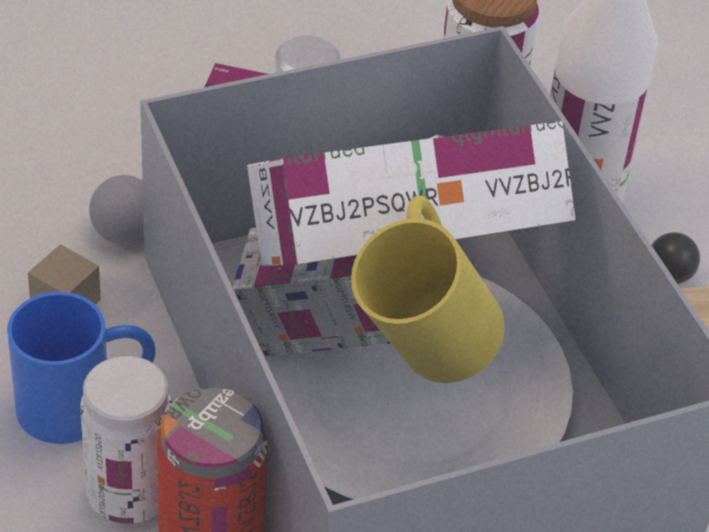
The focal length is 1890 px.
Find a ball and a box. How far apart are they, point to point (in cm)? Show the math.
Ball: pixel (119, 209), depth ≈ 151.0 cm
Box: pixel (388, 177), depth ≈ 133.2 cm
Gap in the image plane ≈ 21.2 cm
Depth gap = 151.0 - 133.2 = 17.8 cm
Straight-line distance = sqrt(gap in the image plane^2 + depth gap^2) = sqrt(21.2^2 + 17.8^2) = 27.7 cm
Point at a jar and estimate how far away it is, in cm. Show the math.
Pixel: (123, 437)
Opposite edges: (83, 434), (156, 443)
Apparent size = sqrt((156 - 83)^2 + (443 - 434)^2) = 74 px
True size ≈ 5.1 cm
Distance = focal length * true size / apparent size = 1890 * 5.1 / 74 = 130.3 cm
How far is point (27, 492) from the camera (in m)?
1.374
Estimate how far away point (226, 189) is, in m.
1.516
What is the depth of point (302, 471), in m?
1.208
